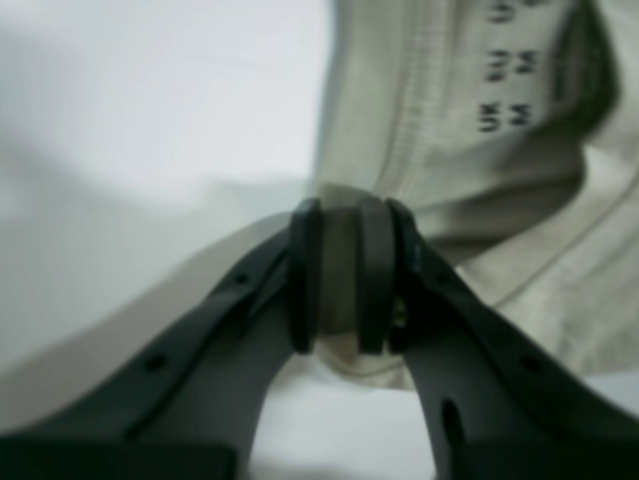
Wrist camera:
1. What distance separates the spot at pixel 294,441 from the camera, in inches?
About 4.9 in.
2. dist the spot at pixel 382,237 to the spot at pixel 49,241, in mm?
I get 98 mm.
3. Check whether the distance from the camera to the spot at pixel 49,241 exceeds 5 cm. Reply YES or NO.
YES
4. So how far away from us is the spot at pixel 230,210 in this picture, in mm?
That's 112 mm.
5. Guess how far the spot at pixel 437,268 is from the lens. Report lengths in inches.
Roughly 3.3 in.
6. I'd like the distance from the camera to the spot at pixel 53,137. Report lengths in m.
Approximately 0.108 m.
